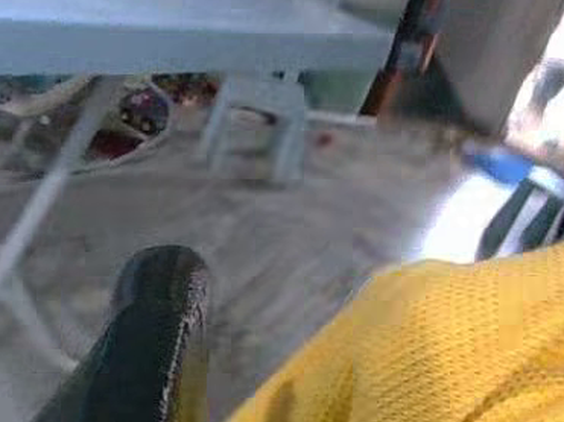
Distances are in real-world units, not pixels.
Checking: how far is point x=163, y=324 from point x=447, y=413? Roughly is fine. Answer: Looks like 3cm.
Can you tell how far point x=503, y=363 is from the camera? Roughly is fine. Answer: 7cm, roughly.
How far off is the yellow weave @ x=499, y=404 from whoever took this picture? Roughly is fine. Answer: The depth is 6cm.
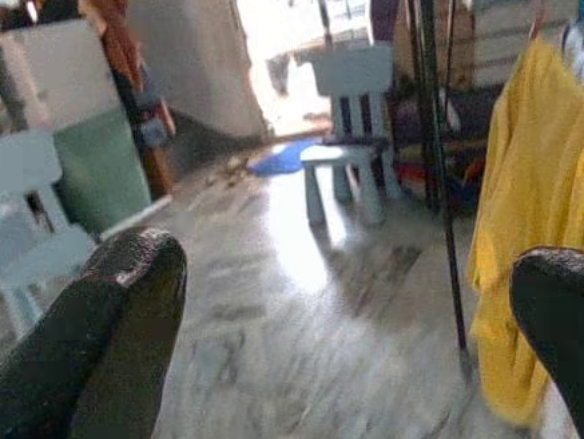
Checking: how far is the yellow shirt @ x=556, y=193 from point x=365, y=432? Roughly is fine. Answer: Looks like 73cm.
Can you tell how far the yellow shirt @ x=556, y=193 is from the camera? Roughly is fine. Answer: 61cm, roughly.
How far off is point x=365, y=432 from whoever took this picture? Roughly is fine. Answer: The depth is 113cm.
